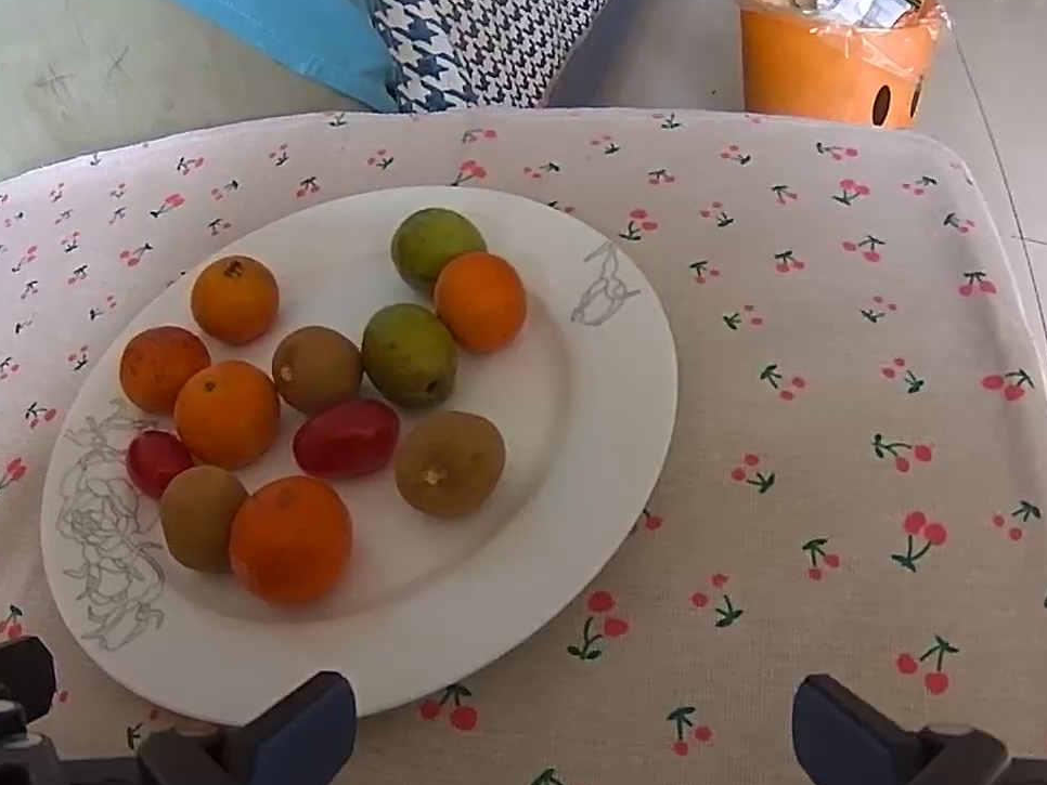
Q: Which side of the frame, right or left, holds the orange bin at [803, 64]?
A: Right.
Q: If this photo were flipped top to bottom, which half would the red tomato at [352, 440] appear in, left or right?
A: Left.
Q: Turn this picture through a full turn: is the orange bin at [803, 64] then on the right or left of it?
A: Right.
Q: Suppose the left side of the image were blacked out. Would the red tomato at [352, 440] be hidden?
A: Yes.
